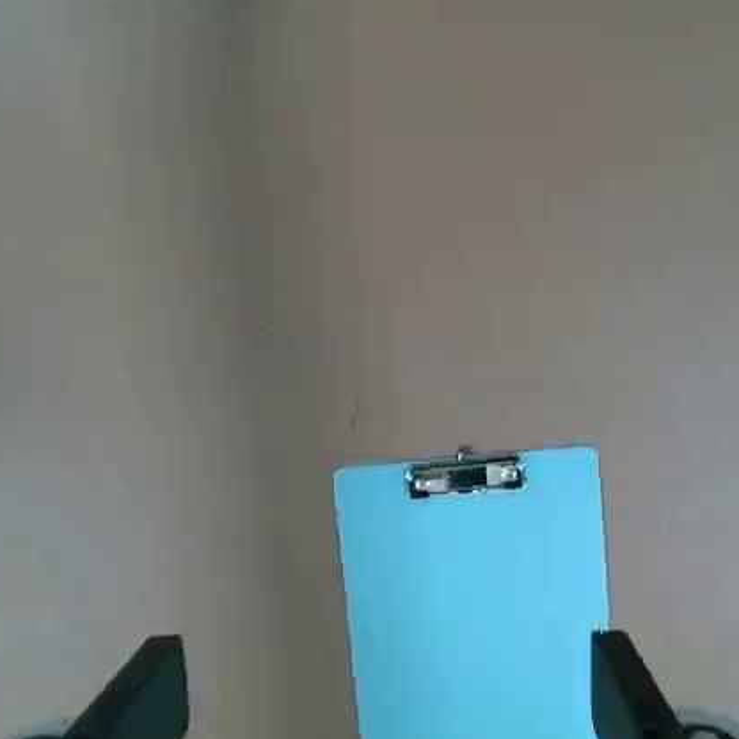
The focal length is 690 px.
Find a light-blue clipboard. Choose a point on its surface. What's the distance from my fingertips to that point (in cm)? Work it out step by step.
Where the fingertips would meet: at (394, 636), depth ≈ 15.6 cm
Light-blue clipboard: at (476, 643), depth ≈ 58.7 cm
Ahead = object depth - fingertip depth = 58.7 - 15.6 = 43.1 cm
Right of the fingertips ≈ 4.7 cm
Down from the fingertips ≈ 15.8 cm
Total distance = √(ahead² + right² + down²) = √(43.1² + 4.7² + 15.8²) = 46.1 cm
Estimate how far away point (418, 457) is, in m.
0.575
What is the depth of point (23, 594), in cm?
58.2
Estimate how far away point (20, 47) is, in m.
0.554
